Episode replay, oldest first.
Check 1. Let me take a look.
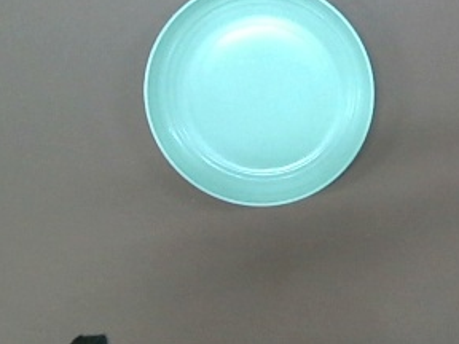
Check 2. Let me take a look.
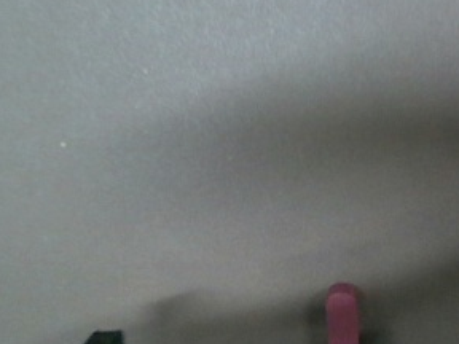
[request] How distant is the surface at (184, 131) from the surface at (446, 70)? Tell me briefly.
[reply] About 7.4 cm.
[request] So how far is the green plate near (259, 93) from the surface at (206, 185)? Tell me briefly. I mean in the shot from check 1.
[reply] Estimated: 9.4 cm.
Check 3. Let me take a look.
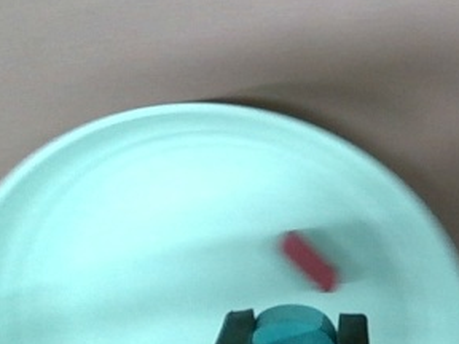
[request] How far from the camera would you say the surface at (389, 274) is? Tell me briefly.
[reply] Roughly 23.2 cm from the viewpoint.
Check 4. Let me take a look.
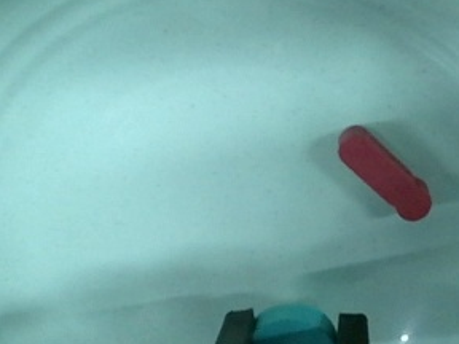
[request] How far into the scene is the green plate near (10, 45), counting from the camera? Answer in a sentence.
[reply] That's 14.6 cm.
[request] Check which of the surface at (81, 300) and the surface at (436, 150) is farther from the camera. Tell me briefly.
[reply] The surface at (81, 300), by depth.
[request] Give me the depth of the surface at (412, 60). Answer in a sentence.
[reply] Its depth is about 13.3 cm.
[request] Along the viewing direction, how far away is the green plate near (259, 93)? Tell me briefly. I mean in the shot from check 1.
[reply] Looks like 54.9 cm.
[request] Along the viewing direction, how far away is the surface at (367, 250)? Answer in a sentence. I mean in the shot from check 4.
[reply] That's 15.9 cm.
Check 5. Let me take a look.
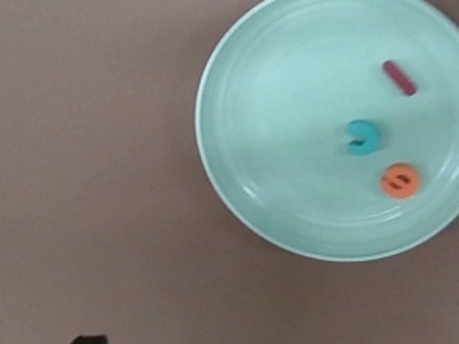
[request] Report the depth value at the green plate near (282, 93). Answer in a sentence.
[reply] It's about 42.0 cm away.
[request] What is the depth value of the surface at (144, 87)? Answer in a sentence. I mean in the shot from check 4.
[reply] It's about 15.1 cm away.
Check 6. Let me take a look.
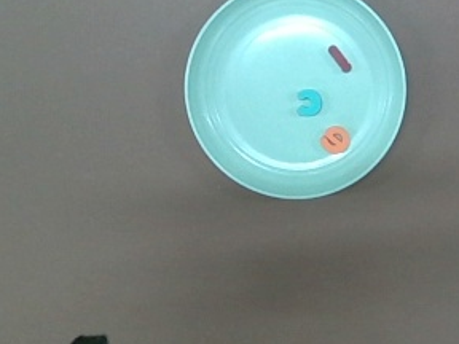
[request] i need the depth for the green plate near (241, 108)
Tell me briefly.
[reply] About 57.3 cm from the camera.
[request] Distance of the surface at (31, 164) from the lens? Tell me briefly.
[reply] 62.2 cm.
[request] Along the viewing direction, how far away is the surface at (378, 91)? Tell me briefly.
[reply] Maybe 54.6 cm.
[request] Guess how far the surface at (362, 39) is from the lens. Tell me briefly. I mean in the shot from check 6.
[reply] Maybe 53.8 cm.
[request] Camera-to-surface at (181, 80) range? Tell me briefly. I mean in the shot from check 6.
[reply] Estimated at 58.4 cm.
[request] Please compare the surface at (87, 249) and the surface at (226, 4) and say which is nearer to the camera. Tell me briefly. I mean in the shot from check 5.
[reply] Closer: the surface at (226, 4)
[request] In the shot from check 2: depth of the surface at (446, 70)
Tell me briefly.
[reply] Estimated at 15.7 cm.
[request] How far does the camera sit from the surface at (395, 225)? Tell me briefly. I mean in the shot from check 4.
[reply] Approximately 15.5 cm.
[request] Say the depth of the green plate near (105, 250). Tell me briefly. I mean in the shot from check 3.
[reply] Roughly 25.3 cm from the viewpoint.
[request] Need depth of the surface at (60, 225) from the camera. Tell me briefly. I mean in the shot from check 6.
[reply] Maybe 63.1 cm.
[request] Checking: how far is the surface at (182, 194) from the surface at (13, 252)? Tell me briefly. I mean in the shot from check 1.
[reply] Roughly 16.7 cm in a straight line.
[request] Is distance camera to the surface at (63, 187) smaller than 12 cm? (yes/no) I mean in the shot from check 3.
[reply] no
